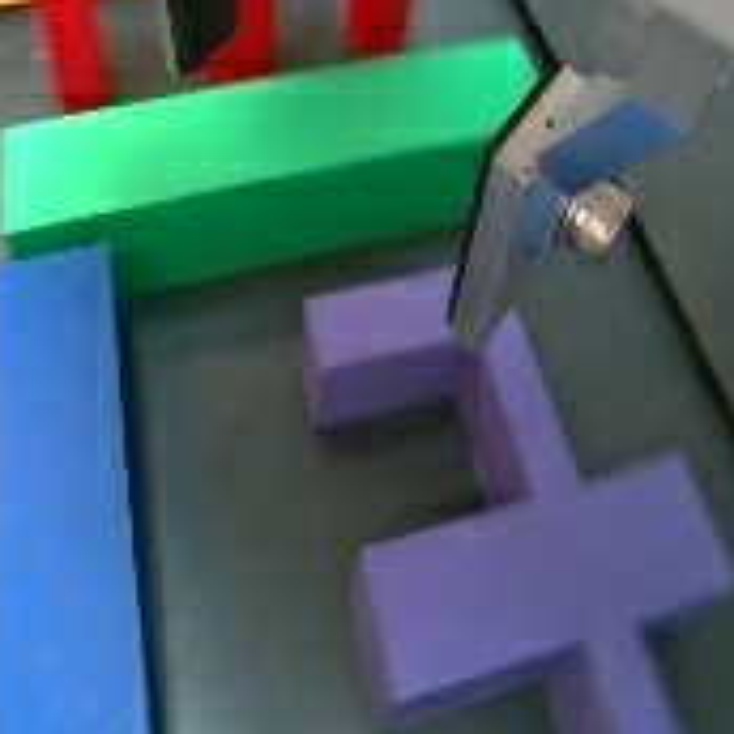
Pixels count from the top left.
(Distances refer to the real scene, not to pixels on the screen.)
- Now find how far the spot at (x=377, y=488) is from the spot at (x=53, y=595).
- Approximately 10.4 centimeters.
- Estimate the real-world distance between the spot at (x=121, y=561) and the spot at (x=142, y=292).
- Approximately 9.5 centimeters.
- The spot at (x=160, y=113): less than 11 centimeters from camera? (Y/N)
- N.
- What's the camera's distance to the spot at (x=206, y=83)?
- Approximately 27.9 centimeters.
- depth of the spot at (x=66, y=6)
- Approximately 23.3 centimeters.
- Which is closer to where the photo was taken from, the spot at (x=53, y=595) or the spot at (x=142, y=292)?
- The spot at (x=53, y=595).
